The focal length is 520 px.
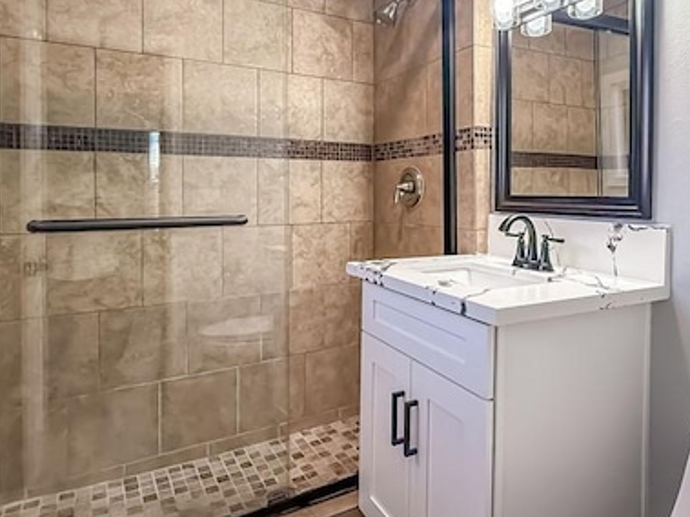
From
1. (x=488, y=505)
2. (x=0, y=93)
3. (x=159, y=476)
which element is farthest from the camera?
(x=159, y=476)

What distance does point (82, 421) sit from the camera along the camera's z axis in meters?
2.03

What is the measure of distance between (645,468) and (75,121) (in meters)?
2.11

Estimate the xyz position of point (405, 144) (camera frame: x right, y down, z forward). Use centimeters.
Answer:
(27, -50, 220)

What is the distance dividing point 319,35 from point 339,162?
58 centimetres

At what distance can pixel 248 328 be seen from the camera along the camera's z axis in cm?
219

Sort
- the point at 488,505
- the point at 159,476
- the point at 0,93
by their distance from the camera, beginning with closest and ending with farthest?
the point at 488,505
the point at 0,93
the point at 159,476

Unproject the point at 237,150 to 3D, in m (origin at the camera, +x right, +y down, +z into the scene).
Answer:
(-0.42, -0.44, 2.11)

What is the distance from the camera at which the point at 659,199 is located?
126 cm

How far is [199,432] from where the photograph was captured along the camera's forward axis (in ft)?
7.22

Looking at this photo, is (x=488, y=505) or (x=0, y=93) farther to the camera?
(x=0, y=93)

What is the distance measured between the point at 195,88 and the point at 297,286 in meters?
0.93

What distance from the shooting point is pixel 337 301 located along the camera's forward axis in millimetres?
2443

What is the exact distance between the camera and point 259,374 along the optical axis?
2226 mm

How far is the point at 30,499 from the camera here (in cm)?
189

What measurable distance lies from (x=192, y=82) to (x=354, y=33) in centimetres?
80

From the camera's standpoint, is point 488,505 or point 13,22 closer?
point 488,505

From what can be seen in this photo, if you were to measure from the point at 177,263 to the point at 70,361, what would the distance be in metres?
0.49

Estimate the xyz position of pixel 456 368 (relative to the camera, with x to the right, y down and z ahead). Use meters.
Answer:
(0.26, 0.25, 1.17)

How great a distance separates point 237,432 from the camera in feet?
7.25

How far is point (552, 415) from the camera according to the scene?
3.77ft

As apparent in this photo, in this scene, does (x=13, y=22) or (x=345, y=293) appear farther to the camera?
(x=345, y=293)

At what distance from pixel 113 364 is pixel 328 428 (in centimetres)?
94
